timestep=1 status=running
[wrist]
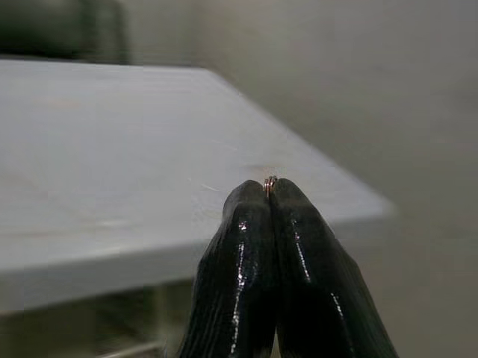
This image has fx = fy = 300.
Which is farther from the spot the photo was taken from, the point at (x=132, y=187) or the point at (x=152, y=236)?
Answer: the point at (x=132, y=187)
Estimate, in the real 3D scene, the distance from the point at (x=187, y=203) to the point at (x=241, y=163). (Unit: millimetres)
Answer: 121 mm
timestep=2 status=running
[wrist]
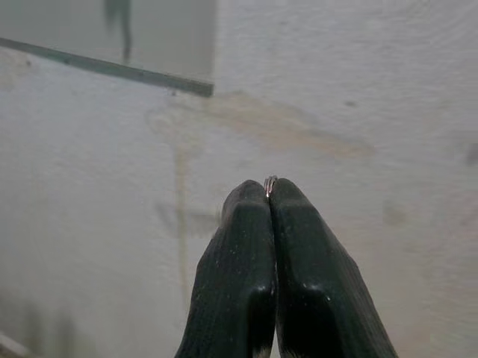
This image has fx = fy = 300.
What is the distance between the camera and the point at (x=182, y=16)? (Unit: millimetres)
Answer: 204 mm
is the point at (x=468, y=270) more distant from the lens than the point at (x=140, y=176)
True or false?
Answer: false
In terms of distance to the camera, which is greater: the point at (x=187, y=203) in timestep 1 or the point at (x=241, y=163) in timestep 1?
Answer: the point at (x=241, y=163) in timestep 1
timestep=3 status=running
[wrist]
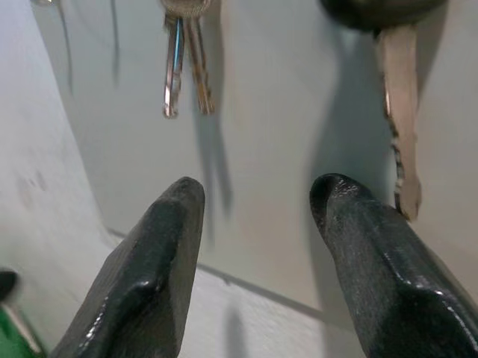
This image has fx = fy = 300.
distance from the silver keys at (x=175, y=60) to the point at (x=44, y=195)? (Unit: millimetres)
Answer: 276 mm
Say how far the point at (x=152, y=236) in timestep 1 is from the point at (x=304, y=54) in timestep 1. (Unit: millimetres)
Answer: 737 mm
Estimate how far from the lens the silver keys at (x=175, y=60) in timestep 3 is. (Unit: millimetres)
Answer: 102 mm
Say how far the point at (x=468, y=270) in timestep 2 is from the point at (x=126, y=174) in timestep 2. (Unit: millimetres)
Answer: 294 mm
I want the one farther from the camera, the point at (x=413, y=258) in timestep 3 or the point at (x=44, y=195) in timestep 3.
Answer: the point at (x=44, y=195) in timestep 3
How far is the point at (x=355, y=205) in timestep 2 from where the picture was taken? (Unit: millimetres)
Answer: 216 mm
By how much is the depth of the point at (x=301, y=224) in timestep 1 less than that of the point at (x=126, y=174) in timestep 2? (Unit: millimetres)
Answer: 237 mm
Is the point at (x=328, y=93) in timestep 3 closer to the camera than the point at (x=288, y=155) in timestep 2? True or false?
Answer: true
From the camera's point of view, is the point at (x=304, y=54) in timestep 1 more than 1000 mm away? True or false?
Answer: false
